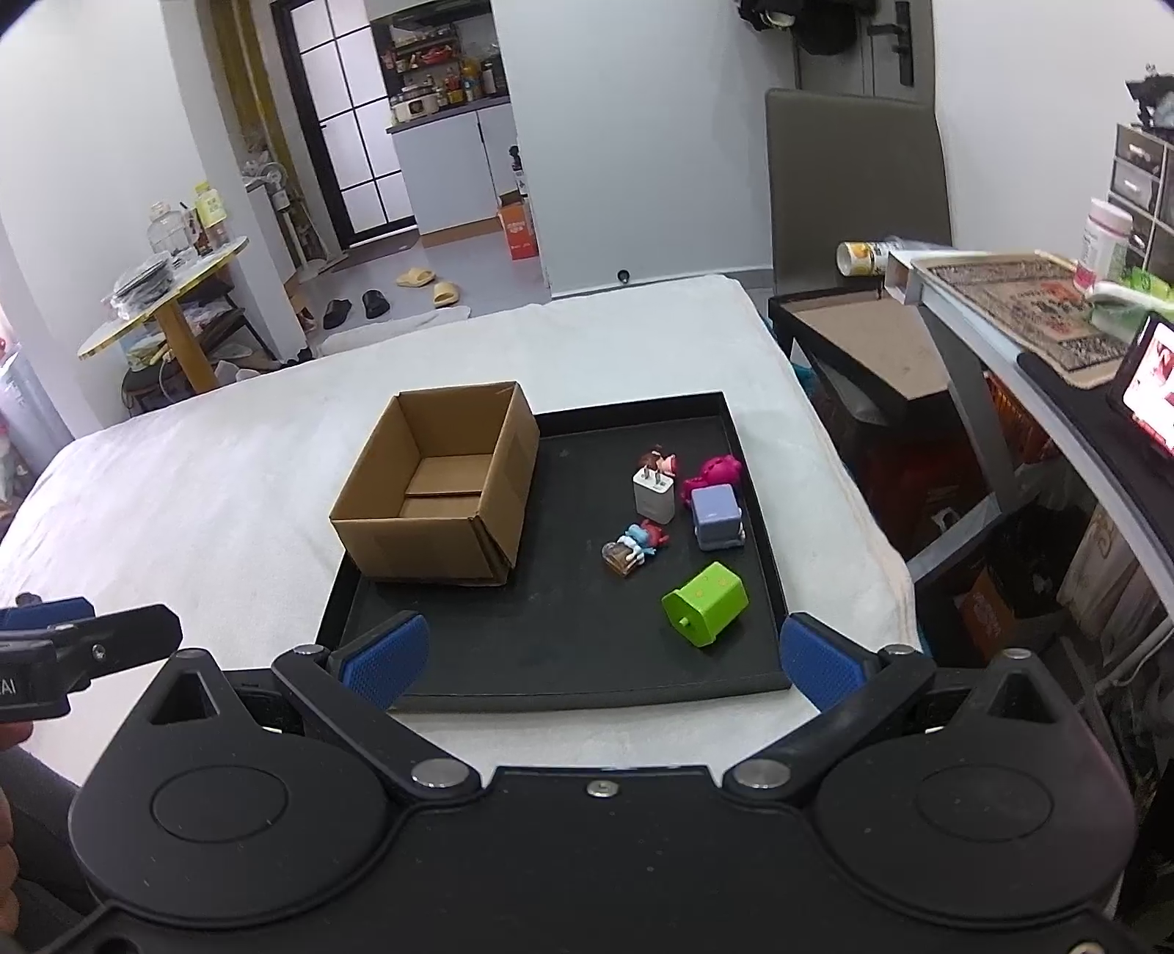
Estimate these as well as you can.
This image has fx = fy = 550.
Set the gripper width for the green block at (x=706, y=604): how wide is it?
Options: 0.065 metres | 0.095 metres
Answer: 0.065 metres
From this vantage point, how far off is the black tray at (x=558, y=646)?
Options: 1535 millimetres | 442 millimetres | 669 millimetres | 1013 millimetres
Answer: 442 millimetres
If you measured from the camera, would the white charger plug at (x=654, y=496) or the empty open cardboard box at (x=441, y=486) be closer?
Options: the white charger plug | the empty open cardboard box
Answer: the white charger plug
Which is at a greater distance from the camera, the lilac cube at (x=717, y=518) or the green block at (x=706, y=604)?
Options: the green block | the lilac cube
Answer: the lilac cube
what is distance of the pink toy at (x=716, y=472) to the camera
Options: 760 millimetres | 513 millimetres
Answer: 513 millimetres
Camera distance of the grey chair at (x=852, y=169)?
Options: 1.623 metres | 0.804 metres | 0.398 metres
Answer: 0.804 metres
